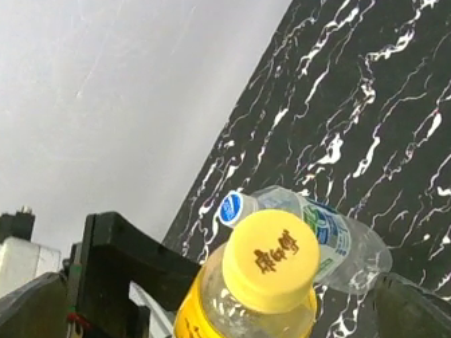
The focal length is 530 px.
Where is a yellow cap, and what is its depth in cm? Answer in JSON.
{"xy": [270, 266], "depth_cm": 16.7}
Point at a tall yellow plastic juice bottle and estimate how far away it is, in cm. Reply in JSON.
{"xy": [246, 317], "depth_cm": 19.3}
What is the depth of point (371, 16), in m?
0.662
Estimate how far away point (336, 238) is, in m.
0.471
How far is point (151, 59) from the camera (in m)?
0.776
